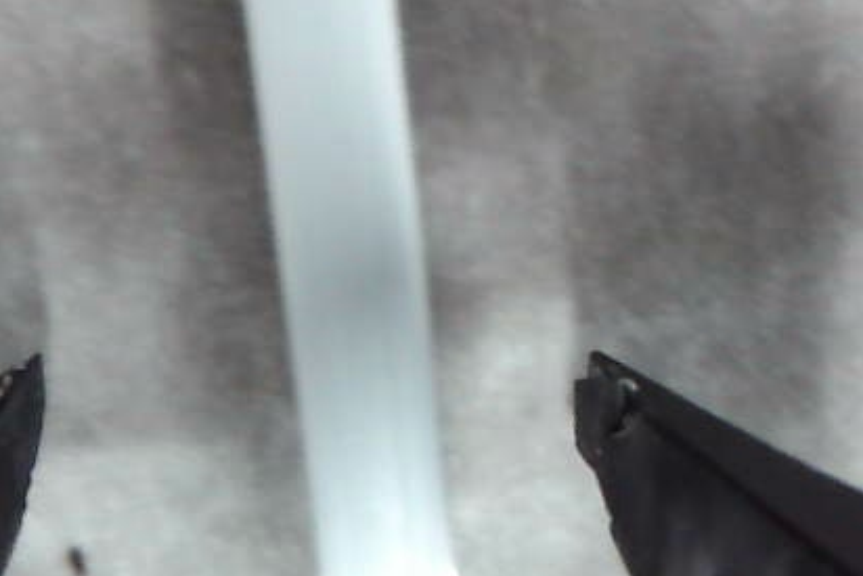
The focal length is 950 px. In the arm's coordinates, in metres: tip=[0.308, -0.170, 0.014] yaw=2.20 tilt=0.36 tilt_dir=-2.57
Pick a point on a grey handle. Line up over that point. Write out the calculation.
Grey handle: pixel (340, 216)
Going straight down, the gripper lands at: (312, 388)
Gap right in the picture: about 0.003 m
Gap up in the picture: about 0.025 m
Picture right, in the arm's axes = (cos(yaw), sin(yaw)) = (cos(2.20), sin(2.20)) = (-0.589, 0.808)
Picture up, in the arm's axes = (-sin(yaw), cos(yaw)) = (-0.808, -0.589)
Move = gap right * picture right + gap up * picture up = 0.003 * (-0.589, 0.808) + 0.025 * (-0.808, -0.589) = (-0.022, -0.012) m
Target = tip + move = (0.308, -0.170) + (-0.022, -0.012) = (0.286, -0.182) m
Length of the move = sqrt((-0.022)^2 + (-0.012)^2) = 0.025 m
Lined up already (within 0.02 m)? 0.025 >= 0.02, so no
